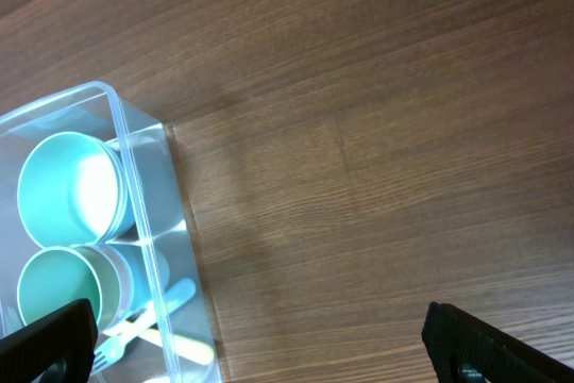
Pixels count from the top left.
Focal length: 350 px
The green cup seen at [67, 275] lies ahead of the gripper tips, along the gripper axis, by 6.2 in.
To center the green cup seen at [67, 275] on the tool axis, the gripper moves 6.7 in left and 4.4 in down.
